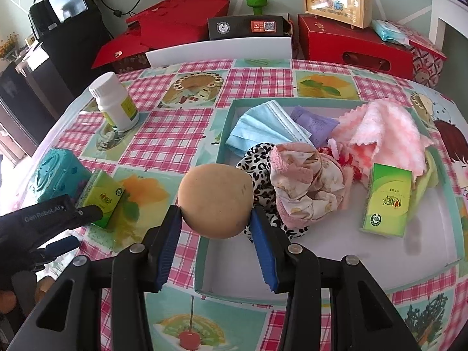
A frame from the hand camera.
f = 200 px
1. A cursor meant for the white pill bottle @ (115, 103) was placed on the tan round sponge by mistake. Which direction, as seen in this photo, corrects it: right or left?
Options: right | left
left
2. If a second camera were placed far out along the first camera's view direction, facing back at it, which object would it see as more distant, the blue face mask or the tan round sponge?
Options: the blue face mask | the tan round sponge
the tan round sponge
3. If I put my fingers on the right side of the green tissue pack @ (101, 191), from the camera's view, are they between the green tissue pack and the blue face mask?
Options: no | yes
yes
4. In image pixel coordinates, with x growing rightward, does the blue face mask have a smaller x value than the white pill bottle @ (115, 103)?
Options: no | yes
no
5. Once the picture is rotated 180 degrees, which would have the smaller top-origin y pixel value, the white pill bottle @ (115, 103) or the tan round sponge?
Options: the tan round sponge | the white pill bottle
the tan round sponge
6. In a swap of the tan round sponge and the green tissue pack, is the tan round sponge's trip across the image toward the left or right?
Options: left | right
left
